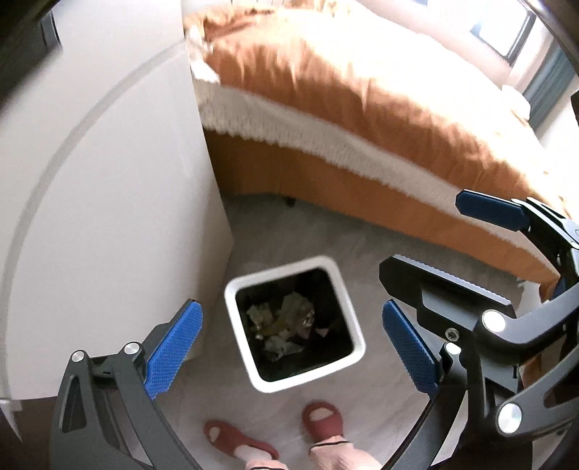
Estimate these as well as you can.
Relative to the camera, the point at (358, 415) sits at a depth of 53.0 centimetres.
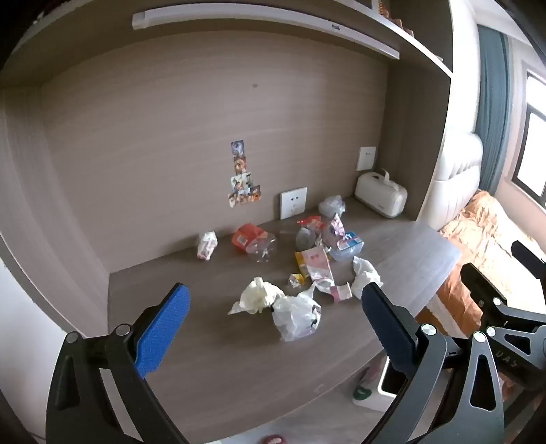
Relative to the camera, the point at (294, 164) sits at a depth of 53.7 centimetres.
